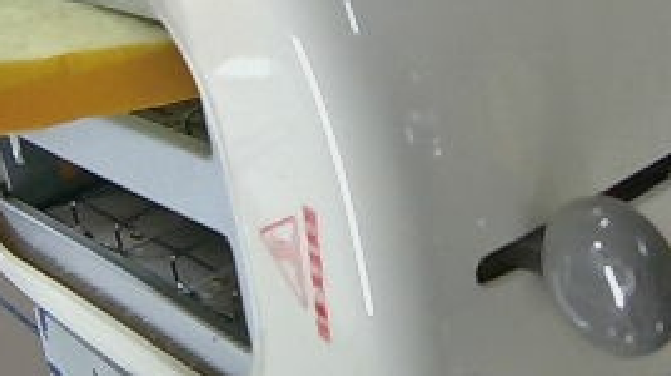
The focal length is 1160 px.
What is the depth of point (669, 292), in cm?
16.2
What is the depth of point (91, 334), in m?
0.283
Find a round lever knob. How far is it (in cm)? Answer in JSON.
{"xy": [612, 274], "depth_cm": 16.5}
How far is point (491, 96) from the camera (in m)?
0.176
